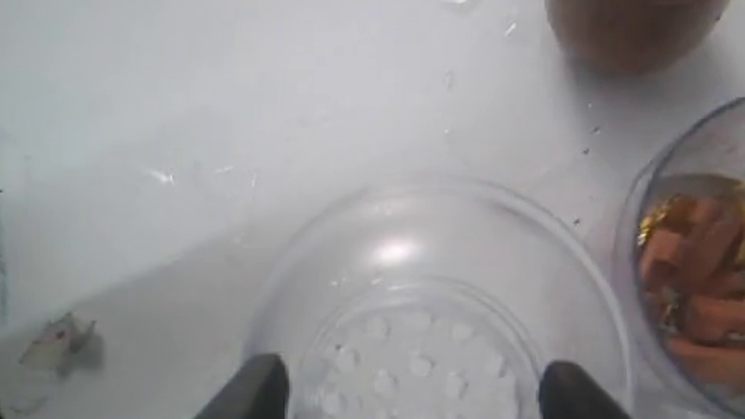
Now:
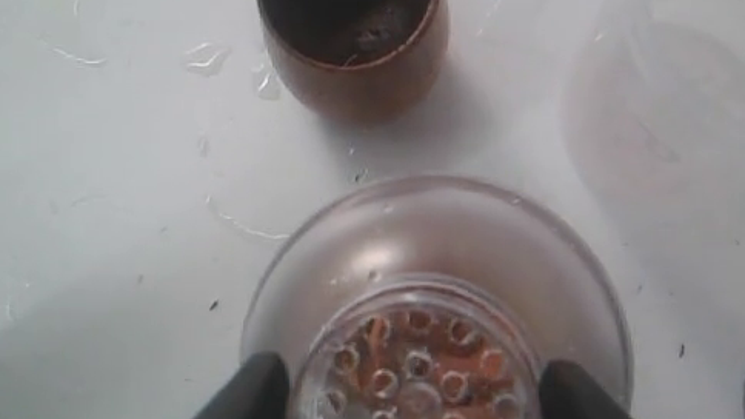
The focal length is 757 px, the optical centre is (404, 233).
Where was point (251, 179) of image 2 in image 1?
[491, 117]
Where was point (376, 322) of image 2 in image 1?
moved
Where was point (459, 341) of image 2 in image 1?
moved
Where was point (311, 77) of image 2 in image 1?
[609, 8]
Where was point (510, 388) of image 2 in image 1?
moved
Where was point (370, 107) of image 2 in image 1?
[641, 52]
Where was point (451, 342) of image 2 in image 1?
moved
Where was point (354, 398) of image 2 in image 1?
moved
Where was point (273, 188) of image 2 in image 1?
[511, 128]
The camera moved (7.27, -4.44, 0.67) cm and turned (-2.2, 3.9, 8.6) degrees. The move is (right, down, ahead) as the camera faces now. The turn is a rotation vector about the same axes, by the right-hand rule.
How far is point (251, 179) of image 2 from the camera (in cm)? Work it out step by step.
Match in image 1: (491, 117)
Lens distortion: small
With the camera's turn undone = (491, 117) rotated by (2.2, -3.9, -8.6) degrees = (419, 80)
Parallax in x = 419 − 251 = 168 px
Pixels from centre = 419 − 404 = 15 px
Depth = (focal length × move right − pixels from centre × move ahead) / parallax = (757 × 7.27 − 15 × 0.67) / 168 = (5503.39 − 10.05) / 168 = 5493.34 / 168 = 32.7 cm
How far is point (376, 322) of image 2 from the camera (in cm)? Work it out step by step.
Match in image 1: it moved, so can't triangulate
Depth ≈ 11.2 cm
